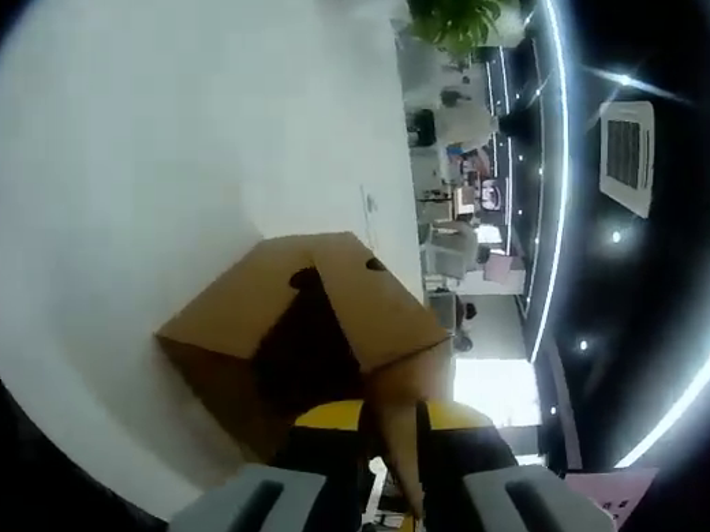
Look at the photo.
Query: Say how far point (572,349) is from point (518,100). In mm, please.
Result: It's about 5057 mm.
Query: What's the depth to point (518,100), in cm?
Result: Roughly 466.4 cm from the viewpoint.
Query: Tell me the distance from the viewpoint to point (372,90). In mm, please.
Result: The camera is 609 mm from point (372,90).
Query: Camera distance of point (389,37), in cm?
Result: It's roughly 79.0 cm from the lens.
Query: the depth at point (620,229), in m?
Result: Its depth is about 2.053 m.
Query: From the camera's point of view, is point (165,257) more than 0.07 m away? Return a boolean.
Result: true
